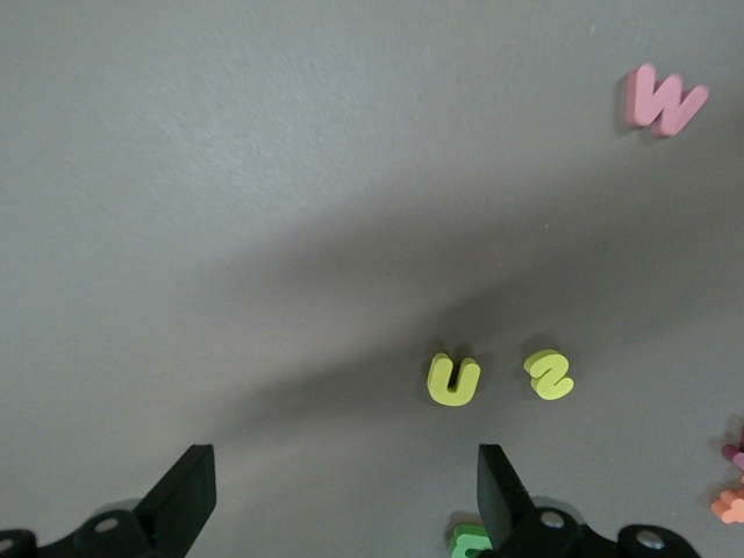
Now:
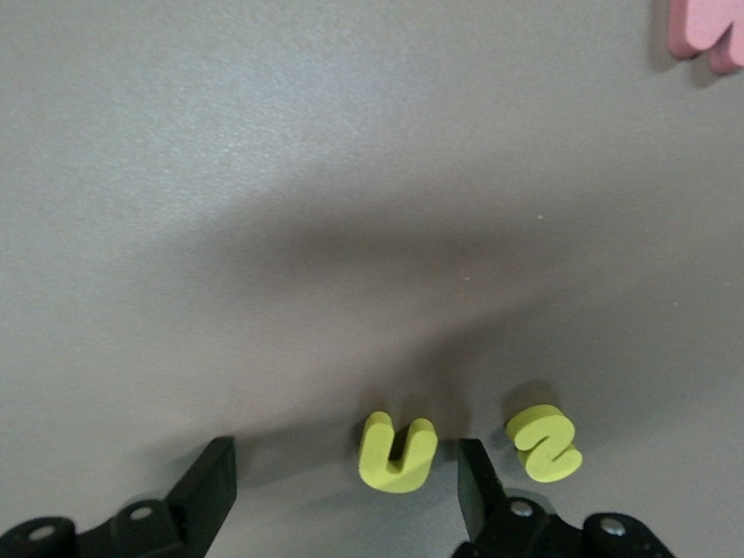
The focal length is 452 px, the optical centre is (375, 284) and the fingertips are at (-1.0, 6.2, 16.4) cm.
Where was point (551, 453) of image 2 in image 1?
[553, 380]
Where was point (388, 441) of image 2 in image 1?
[448, 371]
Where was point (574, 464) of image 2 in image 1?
[568, 387]
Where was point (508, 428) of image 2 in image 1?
[525, 364]
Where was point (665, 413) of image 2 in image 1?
[630, 352]
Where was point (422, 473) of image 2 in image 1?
[470, 393]
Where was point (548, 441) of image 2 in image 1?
[551, 371]
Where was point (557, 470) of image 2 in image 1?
[557, 391]
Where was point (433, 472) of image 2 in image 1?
[477, 392]
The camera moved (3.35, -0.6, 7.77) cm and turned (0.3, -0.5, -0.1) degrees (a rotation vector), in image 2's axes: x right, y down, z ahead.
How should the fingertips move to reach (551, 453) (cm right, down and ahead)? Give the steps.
Match in image 1: (553, 380)
Lens distortion: small
Without the rotation = (553, 380) rotated by (-0.3, 0.5, 0.1) degrees = (558, 383)
Disparity in y = 383 - 453 = -70 px
Pixels from centre = 383 - 284 = 99 px
Depth = (focal length * move down - pixels from centre * move ahead) / disparity = (452 * (-0.6) - 99 * 7.77) / (-70) = (-271.2 - 769.23) / (-70) = -1040.43 / (-70) = 14.9 cm
Right of the camera = (x - centre x) * depth / focal length = (551 - 375) * 14.9 / 452 = 5.8 cm
Down from the camera = (y - centre y) * depth / focal length = (453 - 284) * 14.9 / 452 = 5.6 cm
From the fingertips = (right, down, depth) - fingertips = (5.8, 5.6, 14.9) - (-1.0, 6.2, 16.4) = (6.8, -0.6, -1.5) cm
Would closing now pinch that exact spot? no
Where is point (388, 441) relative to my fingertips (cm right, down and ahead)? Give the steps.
Match in image 1: (448, 371)
Lens distortion: small
Without the rotation = (448, 371) rotated by (-0.3, 0.5, 0.1) degrees = (452, 374)
Disparity in y = 374 - 441 = -67 px
Pixels from centre = 374 - 284 = 90 px
Depth = (focal length * move down - pixels from centre * move ahead) / disparity = (452 * (-0.6) - 90 * 7.77) / (-67) = (-271.2 - 699.3) / (-67) = -970.5 / (-67) = 14.5 cm
Right of the camera = (x - centre x) * depth / focal length = (388 - 375) * 14.5 / 452 = 0.4 cm
Down from the camera = (y - centre y) * depth / focal length = (441 - 284) * 14.5 / 452 = 5.0 cm
From the fingertips = (right, down, depth) - fingertips = (0.4, 5.0, 14.5) - (-1.0, 6.2, 16.4) = (1.4, -1.2, -1.9) cm
Would closing now pinch that exact spot? maybe
